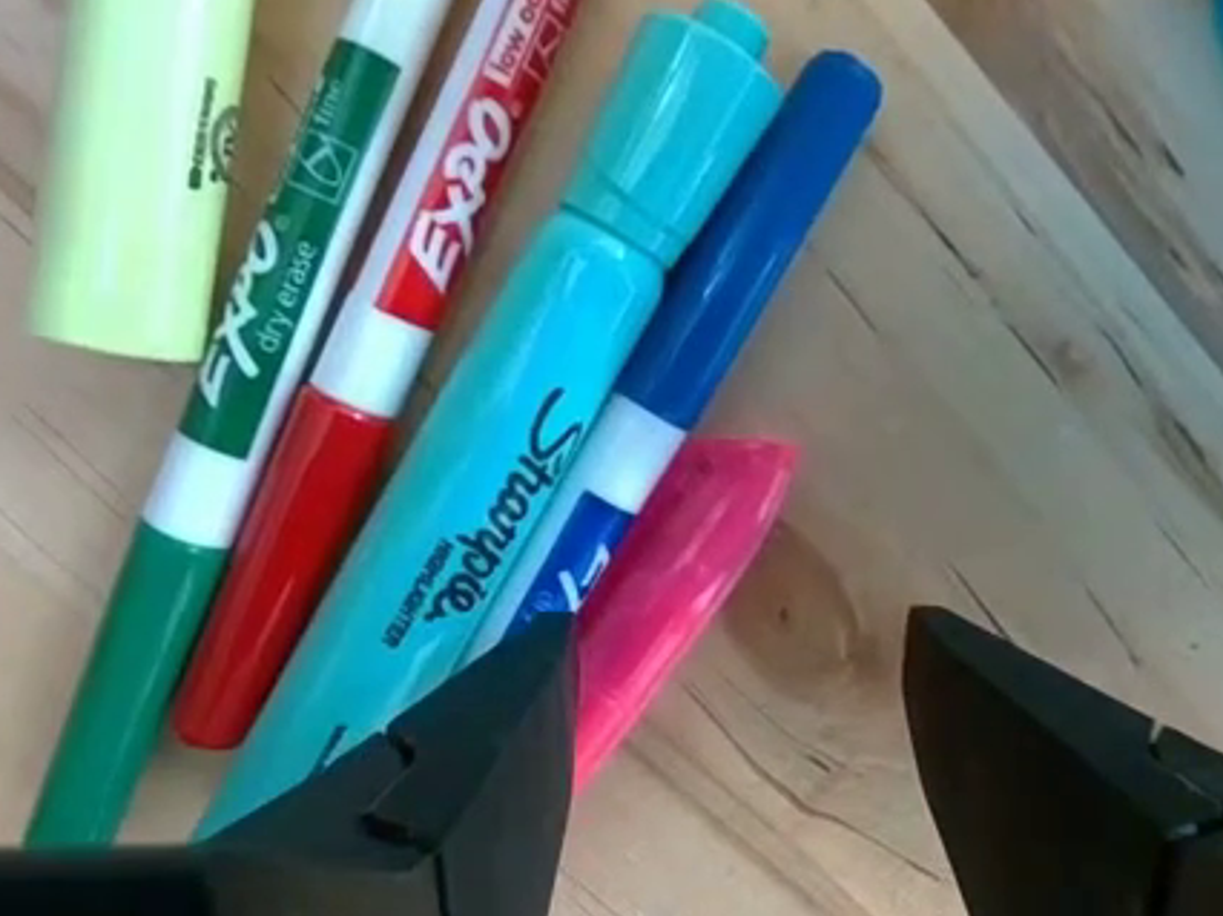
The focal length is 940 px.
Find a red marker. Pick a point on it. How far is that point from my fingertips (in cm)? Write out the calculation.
Where the fingertips would meet: at (742, 648), depth ≈ 10.9 cm
Red marker: at (345, 458), depth ≈ 10.9 cm
Ahead = object depth - fingertip depth = 10.9 - 10.9 = 0.0 cm
Right of the fingertips ≈ -4.6 cm
Down from the fingertips ≈ -2.2 cm
Distance = √(ahead² + right² + down²) = √(0.0² + (-4.6)² + (-2.2)²) = 5.1 cm
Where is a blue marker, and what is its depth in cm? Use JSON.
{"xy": [719, 300], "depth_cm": 10.6}
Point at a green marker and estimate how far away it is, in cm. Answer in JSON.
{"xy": [202, 501], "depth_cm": 10.9}
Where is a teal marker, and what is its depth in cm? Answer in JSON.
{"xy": [518, 486], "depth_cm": 10.3}
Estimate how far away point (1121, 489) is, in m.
0.125
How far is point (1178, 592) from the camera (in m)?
0.128
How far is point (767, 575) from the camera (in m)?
0.122
